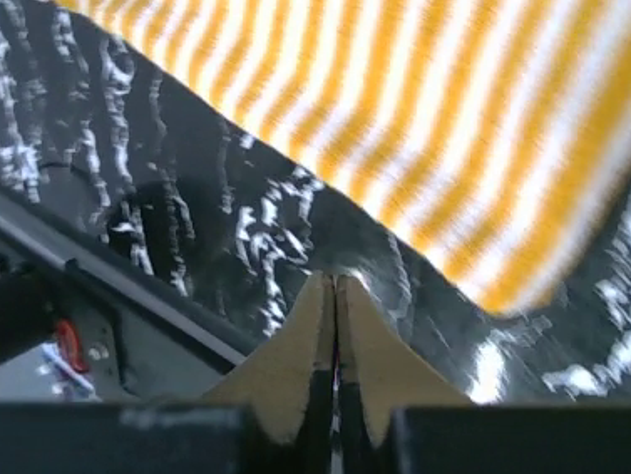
Q: I'd like the distance from the camera to the surface at (159, 56). Use cm.
A: 29.8
Q: the surface at (581, 10) further from lens than the surface at (278, 74)
A: Nope
Q: Kindly provide the distance between the surface at (374, 92) and the surface at (159, 56). Use cm.
A: 11.7
Q: Which object lies further away from the lens, the surface at (287, 288) or the surface at (374, 92)?
A: surface at (287, 288)
Q: the camera and the surface at (402, 195) less than 10 centimetres apart?
A: Nope
Q: What's the z-distance of the surface at (384, 108) from the camera, in cm?
A: 23.4
Q: Can you estimate how far the surface at (278, 74) is from the surface at (402, 195), in cm?
A: 7.2
